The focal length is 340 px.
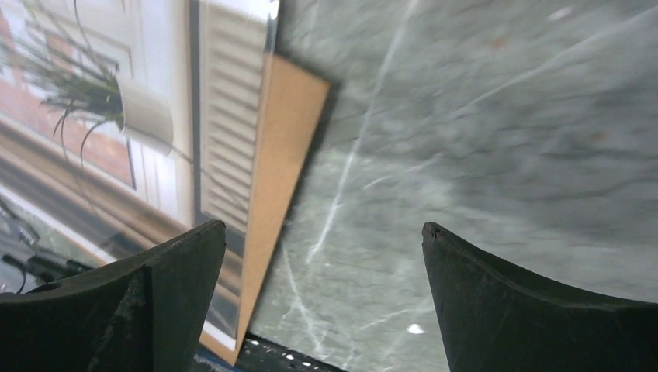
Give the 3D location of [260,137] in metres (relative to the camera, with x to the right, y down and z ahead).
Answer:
(-0.040, -0.025, 0.182)

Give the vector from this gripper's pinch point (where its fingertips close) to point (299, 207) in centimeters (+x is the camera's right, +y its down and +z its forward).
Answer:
(-1.6, -0.5, 5.8)

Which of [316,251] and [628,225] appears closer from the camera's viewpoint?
[628,225]

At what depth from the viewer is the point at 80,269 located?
40.5 cm

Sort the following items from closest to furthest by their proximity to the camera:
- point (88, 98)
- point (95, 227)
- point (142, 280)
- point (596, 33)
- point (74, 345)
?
point (74, 345) → point (142, 280) → point (596, 33) → point (88, 98) → point (95, 227)

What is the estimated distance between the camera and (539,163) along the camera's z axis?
0.139 metres

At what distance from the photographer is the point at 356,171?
178 millimetres

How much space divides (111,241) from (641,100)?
0.400m

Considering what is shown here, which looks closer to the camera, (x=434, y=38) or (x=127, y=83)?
(x=434, y=38)

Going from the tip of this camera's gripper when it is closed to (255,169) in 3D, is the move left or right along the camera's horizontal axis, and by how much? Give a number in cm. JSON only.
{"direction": "left", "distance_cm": 4.0}

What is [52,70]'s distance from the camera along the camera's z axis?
9.52 inches

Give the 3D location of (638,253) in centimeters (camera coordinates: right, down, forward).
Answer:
(12.6, 2.9, 13.8)

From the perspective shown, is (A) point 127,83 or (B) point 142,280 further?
(A) point 127,83

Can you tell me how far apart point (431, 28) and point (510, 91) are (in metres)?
0.040

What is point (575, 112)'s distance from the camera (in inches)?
4.95

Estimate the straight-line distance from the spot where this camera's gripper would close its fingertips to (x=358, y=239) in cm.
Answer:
5.5

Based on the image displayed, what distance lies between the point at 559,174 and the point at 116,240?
1.183ft

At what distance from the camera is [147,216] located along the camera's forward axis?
0.273 metres

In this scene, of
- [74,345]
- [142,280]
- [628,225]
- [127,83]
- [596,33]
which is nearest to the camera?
[74,345]

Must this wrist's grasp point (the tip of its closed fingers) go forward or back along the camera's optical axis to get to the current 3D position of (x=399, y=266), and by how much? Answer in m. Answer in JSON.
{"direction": "forward", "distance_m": 0.046}

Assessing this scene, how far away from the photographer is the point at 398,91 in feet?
0.492

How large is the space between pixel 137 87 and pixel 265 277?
0.515 ft

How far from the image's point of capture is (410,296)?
0.662ft

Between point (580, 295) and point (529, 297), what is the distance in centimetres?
1.1

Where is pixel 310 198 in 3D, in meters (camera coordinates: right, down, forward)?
(-0.014, 0.008, 0.200)

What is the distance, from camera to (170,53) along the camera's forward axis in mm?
186

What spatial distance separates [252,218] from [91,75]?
147 mm
